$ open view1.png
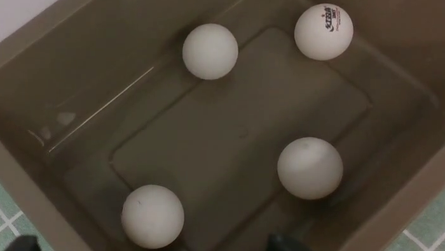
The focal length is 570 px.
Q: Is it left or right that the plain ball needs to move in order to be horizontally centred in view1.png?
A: left
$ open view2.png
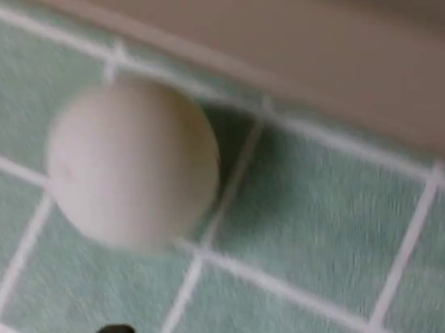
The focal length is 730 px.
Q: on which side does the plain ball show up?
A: left
